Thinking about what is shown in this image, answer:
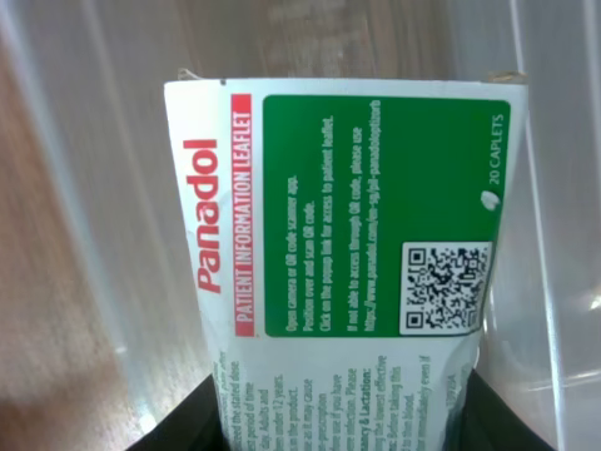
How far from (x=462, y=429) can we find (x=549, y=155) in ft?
0.518

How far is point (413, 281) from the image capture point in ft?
0.195

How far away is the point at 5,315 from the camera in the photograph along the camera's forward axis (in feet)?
0.770

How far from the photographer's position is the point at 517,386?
0.675ft

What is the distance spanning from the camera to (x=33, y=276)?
0.227 m

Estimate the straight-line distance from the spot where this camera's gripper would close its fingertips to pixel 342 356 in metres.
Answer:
0.035

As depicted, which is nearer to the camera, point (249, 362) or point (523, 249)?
point (249, 362)

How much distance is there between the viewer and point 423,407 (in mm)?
64

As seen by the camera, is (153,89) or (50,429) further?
(50,429)

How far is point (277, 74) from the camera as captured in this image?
18.7 centimetres

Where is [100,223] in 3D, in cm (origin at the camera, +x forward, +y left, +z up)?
(21.5, 10.2, 0.1)

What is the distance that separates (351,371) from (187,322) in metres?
0.175

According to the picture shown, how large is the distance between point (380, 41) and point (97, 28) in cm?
13.2

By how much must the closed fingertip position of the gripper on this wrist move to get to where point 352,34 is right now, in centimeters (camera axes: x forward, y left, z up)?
(8.5, -1.8, 12.0)

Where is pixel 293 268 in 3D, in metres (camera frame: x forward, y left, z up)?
(0.060, 0.001, -0.006)

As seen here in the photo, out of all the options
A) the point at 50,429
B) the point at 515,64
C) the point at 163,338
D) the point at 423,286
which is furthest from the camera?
the point at 50,429

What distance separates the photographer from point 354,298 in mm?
60

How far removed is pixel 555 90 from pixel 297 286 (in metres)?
0.176

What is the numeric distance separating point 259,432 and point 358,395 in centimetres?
1.8

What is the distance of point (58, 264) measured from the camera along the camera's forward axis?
22.4cm

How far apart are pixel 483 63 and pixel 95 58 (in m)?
0.180

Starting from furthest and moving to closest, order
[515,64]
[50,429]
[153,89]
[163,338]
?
[50,429]
[163,338]
[153,89]
[515,64]

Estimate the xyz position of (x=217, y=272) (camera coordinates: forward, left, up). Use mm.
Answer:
(62, 12, -7)

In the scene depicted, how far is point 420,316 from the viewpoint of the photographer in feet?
0.199

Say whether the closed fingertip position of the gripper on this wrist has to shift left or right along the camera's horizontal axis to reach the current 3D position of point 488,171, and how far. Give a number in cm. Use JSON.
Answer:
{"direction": "right", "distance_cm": 2.1}

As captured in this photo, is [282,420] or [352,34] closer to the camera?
[282,420]

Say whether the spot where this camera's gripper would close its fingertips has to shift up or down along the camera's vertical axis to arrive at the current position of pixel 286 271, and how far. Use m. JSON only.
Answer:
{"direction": "up", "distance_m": 0.028}
